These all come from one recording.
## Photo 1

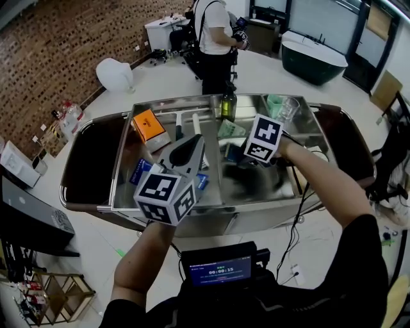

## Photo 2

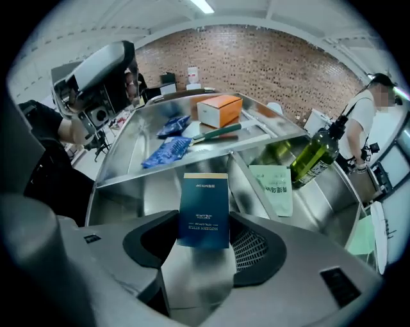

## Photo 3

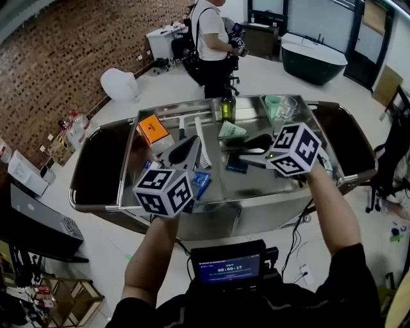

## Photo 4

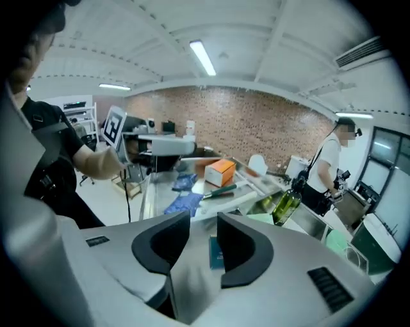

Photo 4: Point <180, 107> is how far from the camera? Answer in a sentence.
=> The camera is 3.77m from point <180, 107>.
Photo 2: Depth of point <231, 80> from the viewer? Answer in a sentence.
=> The depth is 2.48m.
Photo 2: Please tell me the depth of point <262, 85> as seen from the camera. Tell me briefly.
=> Depth: 2.23m.
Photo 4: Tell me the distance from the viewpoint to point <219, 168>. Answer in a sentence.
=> That's 0.45m.
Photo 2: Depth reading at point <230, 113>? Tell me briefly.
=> Somewhere near 0.32m.
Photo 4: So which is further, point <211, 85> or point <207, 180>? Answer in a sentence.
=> I'd go with point <211, 85>.
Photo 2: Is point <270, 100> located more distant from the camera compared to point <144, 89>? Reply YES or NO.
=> YES
